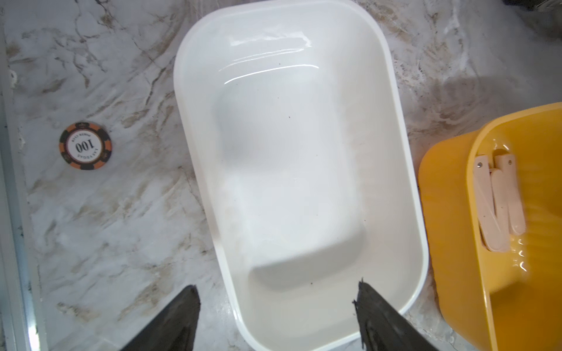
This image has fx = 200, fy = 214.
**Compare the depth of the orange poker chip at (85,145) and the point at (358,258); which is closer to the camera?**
The orange poker chip at (85,145).

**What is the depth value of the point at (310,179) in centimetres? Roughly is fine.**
Around 21 cm.

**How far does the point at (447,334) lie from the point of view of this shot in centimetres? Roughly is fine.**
Around 25 cm.

